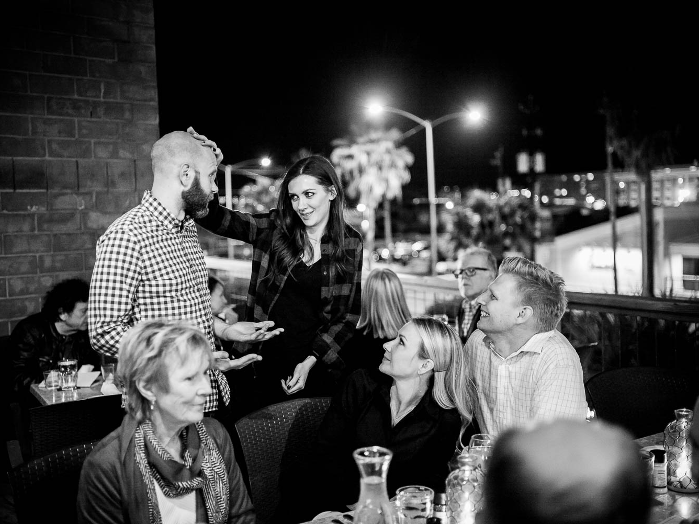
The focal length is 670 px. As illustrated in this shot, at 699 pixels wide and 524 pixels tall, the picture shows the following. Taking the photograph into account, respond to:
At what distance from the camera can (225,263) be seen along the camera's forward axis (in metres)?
9.63

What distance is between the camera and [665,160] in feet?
71.0

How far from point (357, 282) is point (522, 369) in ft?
3.31

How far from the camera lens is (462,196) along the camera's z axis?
58.4 metres

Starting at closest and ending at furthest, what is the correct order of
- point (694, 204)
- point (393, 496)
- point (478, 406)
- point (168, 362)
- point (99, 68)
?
point (168, 362), point (393, 496), point (478, 406), point (99, 68), point (694, 204)

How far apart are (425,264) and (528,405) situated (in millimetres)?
43063

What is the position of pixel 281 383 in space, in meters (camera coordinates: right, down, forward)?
(-0.33, 0.58, 3.21)

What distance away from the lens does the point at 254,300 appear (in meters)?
3.39

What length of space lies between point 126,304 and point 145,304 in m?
0.10

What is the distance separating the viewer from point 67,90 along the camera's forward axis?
206 inches

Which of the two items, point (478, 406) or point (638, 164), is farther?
point (638, 164)

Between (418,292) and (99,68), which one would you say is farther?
(418,292)

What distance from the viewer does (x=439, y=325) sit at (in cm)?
275

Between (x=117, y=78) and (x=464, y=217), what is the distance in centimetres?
3510

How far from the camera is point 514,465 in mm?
815

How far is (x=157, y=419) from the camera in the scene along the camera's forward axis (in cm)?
203

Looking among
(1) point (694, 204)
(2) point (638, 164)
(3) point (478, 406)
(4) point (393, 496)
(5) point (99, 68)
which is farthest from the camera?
(1) point (694, 204)

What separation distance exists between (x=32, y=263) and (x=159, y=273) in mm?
3044

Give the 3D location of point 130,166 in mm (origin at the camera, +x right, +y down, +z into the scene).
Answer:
(-1798, -782, 5475)

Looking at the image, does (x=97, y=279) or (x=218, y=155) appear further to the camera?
(x=218, y=155)

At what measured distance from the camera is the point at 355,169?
42.0 m

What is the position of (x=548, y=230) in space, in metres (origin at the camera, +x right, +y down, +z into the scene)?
(12.13, -1.90, 40.85)

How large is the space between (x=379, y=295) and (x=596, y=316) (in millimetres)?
2250
